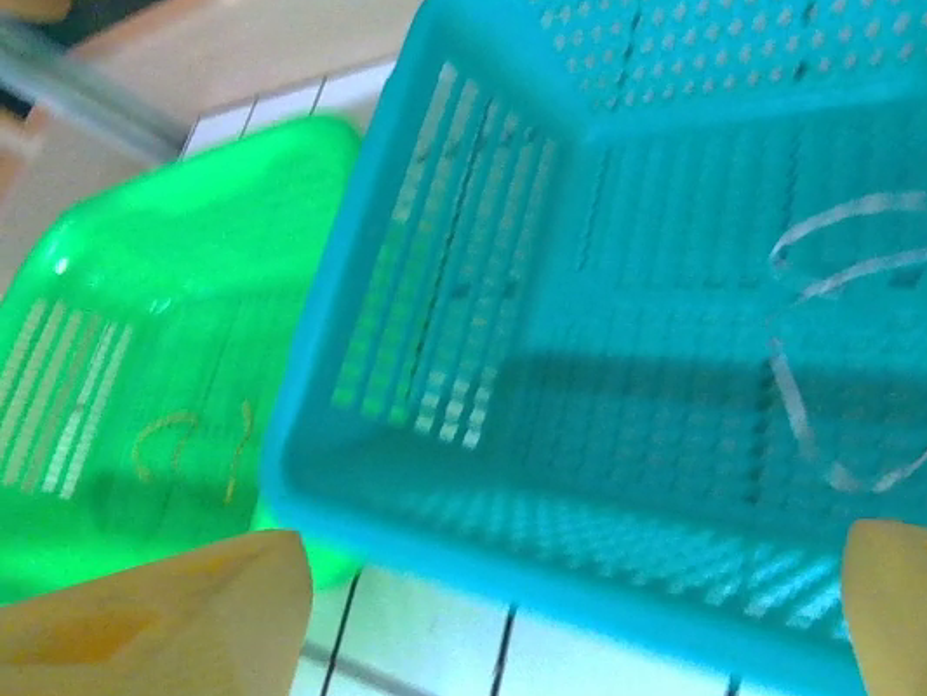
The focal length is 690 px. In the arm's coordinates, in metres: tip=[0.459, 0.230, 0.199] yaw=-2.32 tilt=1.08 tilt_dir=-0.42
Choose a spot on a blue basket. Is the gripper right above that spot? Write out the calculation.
Blue basket: pixel (686, 70)
Spot straight below the gripper: (755, 614)
Offset right in the image: about -0.015 m
Offset up in the image: about 0.242 m
Image right, in the arm's axes = (cos(yaw), sin(yaw)) = (cos(-2.32), sin(-2.32)) = (-0.681, -0.732)
Image up, in the arm's axes = (-sin(yaw), cos(yaw)) = (0.732, -0.681)
Move = offset right * image right + offset up * image up = -0.015 * (-0.681, -0.732) + 0.242 * (0.732, -0.681) = (0.187, -0.154) m
Goal = tip + move = (0.459, 0.230) + (0.187, -0.154) = (0.646, 0.076) m
Length of the move = sqrt(0.187^2 + (-0.154)^2) = 0.242 m
Lined up (within 0.02 m)? 0.242 >= 0.02, so no
